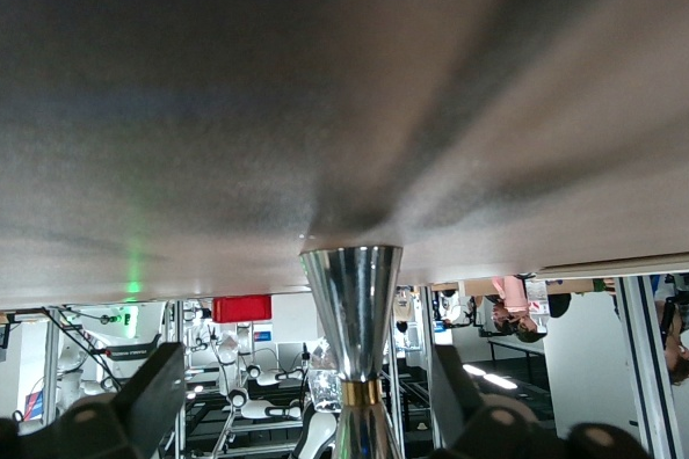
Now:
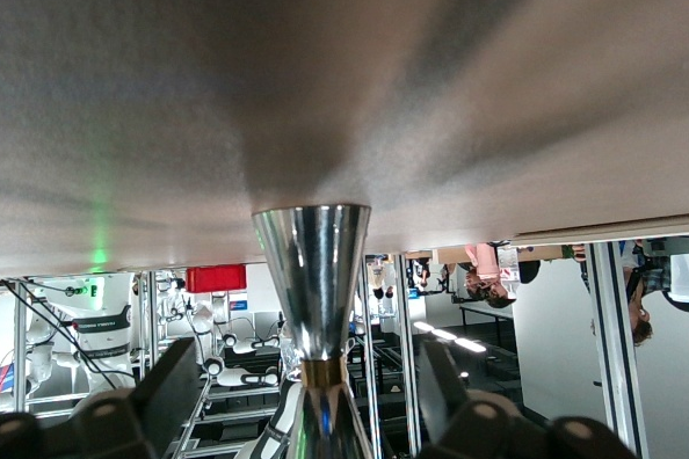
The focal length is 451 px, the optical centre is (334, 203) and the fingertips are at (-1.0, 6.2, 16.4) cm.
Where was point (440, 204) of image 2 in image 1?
[463, 242]
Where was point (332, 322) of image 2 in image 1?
[369, 349]
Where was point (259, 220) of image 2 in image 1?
[306, 259]
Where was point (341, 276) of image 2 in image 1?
[377, 308]
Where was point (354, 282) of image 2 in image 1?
[388, 313]
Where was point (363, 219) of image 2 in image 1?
[396, 258]
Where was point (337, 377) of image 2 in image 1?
[374, 398]
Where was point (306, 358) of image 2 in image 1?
[347, 380]
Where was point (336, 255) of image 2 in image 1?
[373, 290]
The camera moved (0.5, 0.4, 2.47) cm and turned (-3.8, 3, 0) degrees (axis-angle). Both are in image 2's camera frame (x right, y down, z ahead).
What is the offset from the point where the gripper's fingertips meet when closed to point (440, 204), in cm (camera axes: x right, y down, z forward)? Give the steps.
In image 1: (463, 242)
Lens distortion: small
Corrected for the turn = (463, 242) rotated by (3.8, -3, 0) degrees = (437, 212)
Shift in y = 212 - 204 = 8 px, too small to triangulate
Depth by eye ≈ 19.1 cm
Right of the camera = (x - centre x) × depth / focal length = (440 - 334) × 19.1 / 451 = 4.5 cm
Down from the camera = (y - centre y) × depth / focal length = (204 - 203) × 19.1 / 451 = 0.0 cm
From the fingertips = (right, down, depth) - fingertips = (4.5, 0.0, 19.1) - (-1.0, 6.2, 16.4) = (5.5, -6.2, 2.7) cm
If I closed now, would that point be between the fingertips? no
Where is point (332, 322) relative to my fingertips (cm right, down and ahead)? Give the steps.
In image 1: (369, 349)
Lens distortion: small
Corrected for the turn = (369, 349) rotated by (3.8, -3, 0) degrees = (345, 316)
Shift in x = 345 - 332 = 13 px
Pixels from centre = 345 - 334 = 11 px
Depth = (focal length × move right - pixels from centre × move ahead) / shift = (451 × 0.5 - 11 × 2.47) / 13 = (225.5 - 27.17) / 13 = 198.33 / 13 = 15.3 cm
Right of the camera = (x - centre x) × depth / focal length = (332 - 334) × 15.3 / 451 = -0.1 cm
Down from the camera = (y - centre y) × depth / focal length = (322 - 203) × 15.3 / 451 = 4.0 cm
From the fingertips = (right, down, depth) - fingertips = (-0.1, 4.0, 15.3) - (-1.0, 6.2, 16.4) = (0.9, -2.2, -1.1) cm
If I closed now, would that point be between the fingertips? no
